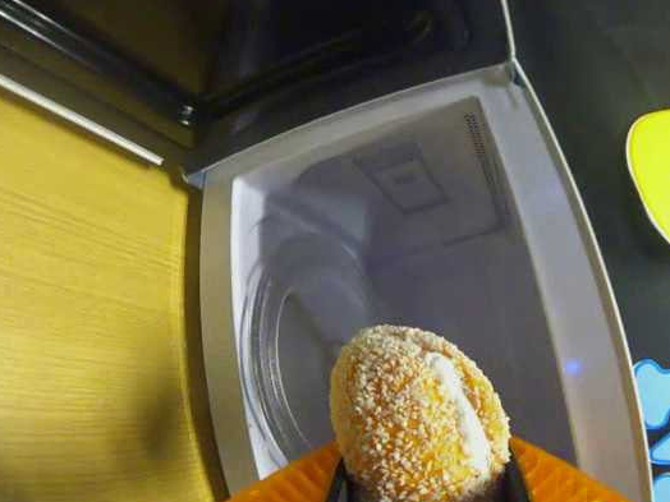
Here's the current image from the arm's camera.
the surface at (587, 336) z-depth (cm) = 13.6
camera-to-bun located at (417, 438) distance (cm) = 10.4
the surface at (333, 334) z-depth (cm) = 32.0
distance camera to the surface at (264, 408) (cm) = 22.9
the surface at (619, 165) depth from viewpoint (cm) = 47.7
measured depth of the surface at (614, 77) (cm) = 49.4
